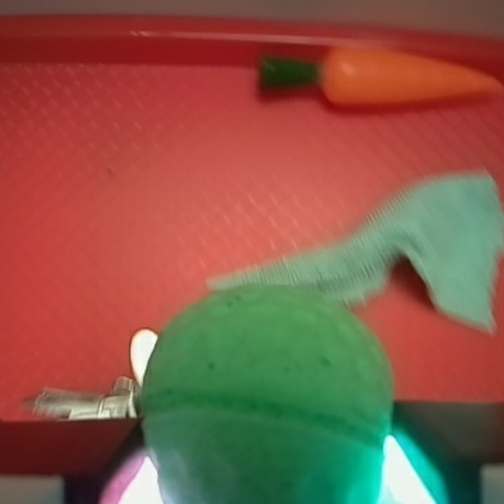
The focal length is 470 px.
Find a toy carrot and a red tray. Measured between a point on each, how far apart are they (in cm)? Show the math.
Toy carrot: pixel (351, 76), depth ≈ 23.7 cm
Red tray: pixel (52, 176), depth ≈ 24.8 cm
Difference across the image ≈ 16.7 cm
Depth difference = 24.8 - 23.7 = 1.1 cm
Distance = sqrt(difference across the image^2 + depth difference^2) = sqrt(16.7^2 + 1.1^2) = 16.7 cm
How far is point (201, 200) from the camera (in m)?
0.250
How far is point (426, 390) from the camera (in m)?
0.250
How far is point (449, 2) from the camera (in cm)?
22.1
